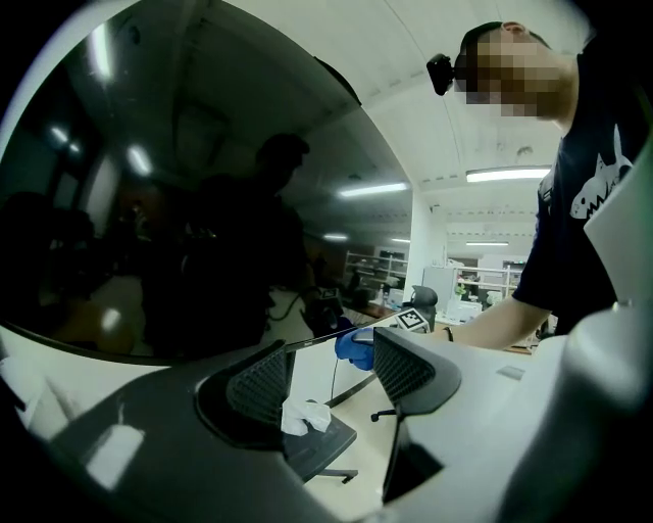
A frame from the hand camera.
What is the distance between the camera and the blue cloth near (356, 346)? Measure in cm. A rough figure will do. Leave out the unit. 36
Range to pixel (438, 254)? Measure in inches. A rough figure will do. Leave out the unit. 108
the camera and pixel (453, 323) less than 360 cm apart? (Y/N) Y
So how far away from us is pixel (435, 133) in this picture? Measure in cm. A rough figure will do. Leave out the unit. 131
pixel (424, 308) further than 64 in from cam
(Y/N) N
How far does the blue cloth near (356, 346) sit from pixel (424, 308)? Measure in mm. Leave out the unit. 1129
